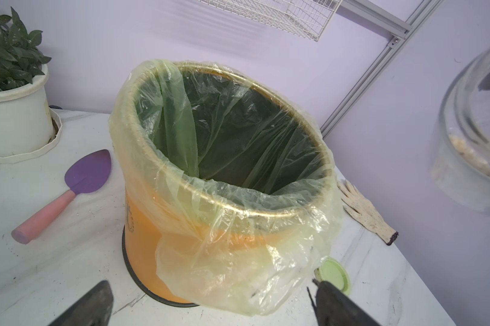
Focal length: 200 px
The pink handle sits 34.0 centimeters from the gripper's fingertips.
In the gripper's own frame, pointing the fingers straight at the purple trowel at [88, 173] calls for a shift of 25.7 centimeters to the left and 8.8 centimeters down.
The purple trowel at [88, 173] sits 40.7 centimeters from the gripper's fingertips.
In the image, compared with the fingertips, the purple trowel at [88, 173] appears higher.
